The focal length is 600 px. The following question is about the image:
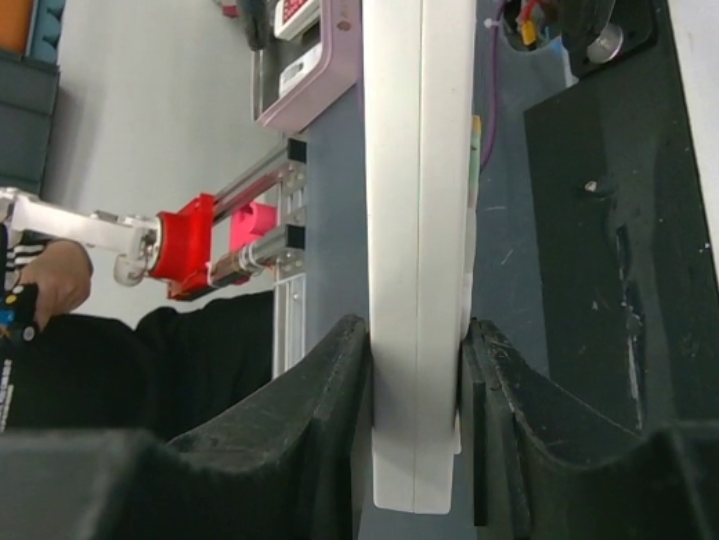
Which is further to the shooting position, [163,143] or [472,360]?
[163,143]

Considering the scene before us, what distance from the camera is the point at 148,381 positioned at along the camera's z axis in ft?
3.579

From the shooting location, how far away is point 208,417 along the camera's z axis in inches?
42.05

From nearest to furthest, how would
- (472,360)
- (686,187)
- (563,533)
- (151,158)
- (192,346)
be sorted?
(563,533)
(472,360)
(686,187)
(192,346)
(151,158)

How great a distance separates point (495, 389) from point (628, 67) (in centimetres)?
39.4

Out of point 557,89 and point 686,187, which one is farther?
point 557,89

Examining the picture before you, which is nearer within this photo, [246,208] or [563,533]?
[563,533]

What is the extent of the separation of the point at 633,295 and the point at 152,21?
2647 mm

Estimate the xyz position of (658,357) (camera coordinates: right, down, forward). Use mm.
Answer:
(192, 57, 367)

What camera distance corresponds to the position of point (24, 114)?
2141 mm

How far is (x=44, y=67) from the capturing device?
2.213m

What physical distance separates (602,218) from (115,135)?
89.00 inches

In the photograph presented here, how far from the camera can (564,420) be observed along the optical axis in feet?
0.268

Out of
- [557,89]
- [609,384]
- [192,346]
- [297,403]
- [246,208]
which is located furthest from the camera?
[192,346]

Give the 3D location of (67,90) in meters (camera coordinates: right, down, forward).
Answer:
(-1.070, -0.663, 2.319)

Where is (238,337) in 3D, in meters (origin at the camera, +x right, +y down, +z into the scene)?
(-0.205, 0.115, 1.073)

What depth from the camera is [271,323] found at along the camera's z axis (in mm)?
1022

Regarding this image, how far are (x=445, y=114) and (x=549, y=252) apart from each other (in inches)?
14.55

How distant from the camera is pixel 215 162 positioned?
248.2 centimetres

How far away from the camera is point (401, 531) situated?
1.833ft

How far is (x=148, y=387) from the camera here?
3.568ft

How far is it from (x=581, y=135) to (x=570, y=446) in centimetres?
41.4

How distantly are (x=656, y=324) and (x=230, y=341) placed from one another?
32.41 inches
